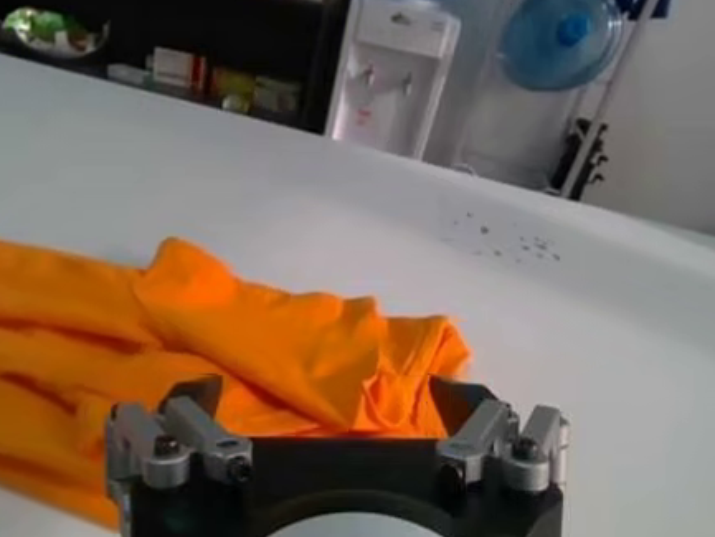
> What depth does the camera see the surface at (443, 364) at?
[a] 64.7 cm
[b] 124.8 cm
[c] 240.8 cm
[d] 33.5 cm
[d]
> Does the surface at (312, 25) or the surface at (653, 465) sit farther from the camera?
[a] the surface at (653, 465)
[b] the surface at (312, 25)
[b]
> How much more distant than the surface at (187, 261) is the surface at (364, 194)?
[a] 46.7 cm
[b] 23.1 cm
[b]
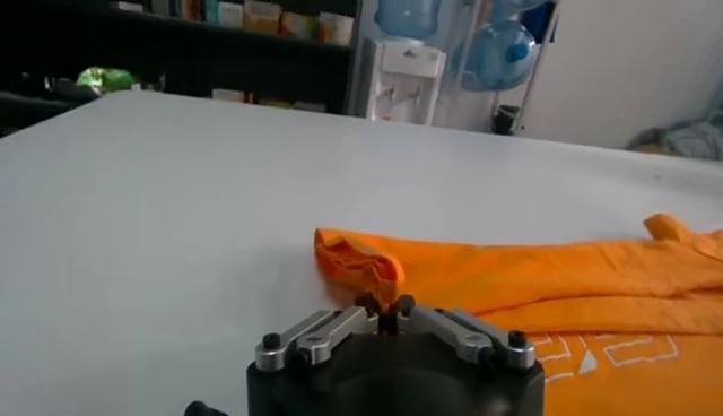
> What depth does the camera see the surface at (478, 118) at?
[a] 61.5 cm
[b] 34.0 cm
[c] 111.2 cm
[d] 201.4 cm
[d]
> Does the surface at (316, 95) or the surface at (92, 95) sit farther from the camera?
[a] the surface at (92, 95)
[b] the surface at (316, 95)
[b]
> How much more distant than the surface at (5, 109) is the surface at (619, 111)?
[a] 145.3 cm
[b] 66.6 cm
[b]
